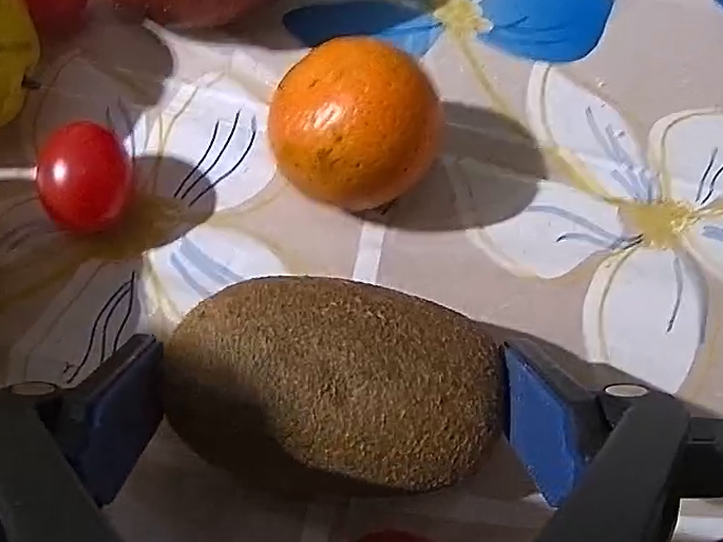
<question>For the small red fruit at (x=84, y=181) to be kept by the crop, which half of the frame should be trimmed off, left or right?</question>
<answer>Right.</answer>
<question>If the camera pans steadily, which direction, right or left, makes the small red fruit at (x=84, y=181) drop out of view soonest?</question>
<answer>Right.</answer>
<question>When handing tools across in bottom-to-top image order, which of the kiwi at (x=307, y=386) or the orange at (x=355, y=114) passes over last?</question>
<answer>The orange.</answer>
